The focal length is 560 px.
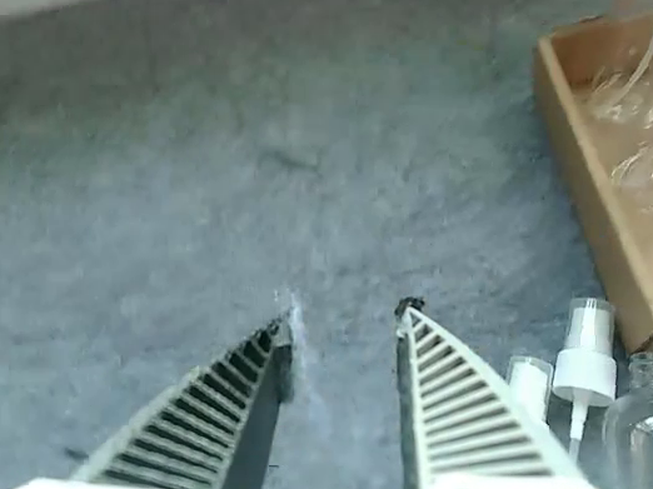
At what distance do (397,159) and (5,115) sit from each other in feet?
0.896

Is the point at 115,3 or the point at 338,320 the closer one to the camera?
the point at 338,320

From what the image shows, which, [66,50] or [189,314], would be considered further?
[66,50]

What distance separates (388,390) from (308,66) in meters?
0.202

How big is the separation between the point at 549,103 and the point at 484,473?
0.759ft

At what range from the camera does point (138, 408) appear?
0.894 ft

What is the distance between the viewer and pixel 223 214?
12.31 inches

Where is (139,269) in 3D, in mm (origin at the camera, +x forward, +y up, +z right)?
(308, -14, -103)

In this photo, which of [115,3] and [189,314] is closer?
[189,314]

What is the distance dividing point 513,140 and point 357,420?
163 millimetres

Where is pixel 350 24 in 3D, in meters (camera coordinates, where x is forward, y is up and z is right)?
(0.356, 0.138, 0.015)

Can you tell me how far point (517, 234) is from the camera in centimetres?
27.4

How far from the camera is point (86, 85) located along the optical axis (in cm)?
38.0

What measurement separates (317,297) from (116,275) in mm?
115

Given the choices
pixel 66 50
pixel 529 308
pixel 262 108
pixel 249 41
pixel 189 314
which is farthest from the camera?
pixel 66 50

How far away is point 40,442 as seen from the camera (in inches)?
10.81

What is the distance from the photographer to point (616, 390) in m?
0.230

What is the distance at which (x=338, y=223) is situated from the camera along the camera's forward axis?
29.6 cm

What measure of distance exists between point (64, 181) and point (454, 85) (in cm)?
24.1

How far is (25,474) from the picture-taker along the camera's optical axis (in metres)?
0.269

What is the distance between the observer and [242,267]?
0.296 meters

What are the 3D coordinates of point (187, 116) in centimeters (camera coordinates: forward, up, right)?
(35.0, 8.0, -8.7)

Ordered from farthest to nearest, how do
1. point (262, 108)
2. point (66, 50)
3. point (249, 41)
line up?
point (66, 50) > point (249, 41) > point (262, 108)
